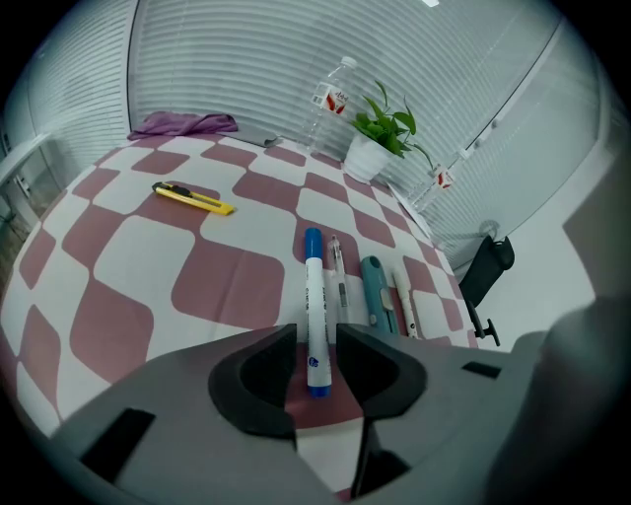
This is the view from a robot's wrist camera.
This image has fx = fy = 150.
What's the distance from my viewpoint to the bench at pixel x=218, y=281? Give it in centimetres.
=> 10.3
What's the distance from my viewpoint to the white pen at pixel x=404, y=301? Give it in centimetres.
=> 16.3
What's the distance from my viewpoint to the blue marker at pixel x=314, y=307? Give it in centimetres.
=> 11.5
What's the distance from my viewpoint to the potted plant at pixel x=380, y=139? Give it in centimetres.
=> 25.0
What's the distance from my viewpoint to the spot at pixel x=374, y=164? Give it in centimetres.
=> 29.1
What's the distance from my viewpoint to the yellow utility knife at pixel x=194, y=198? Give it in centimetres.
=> 12.6
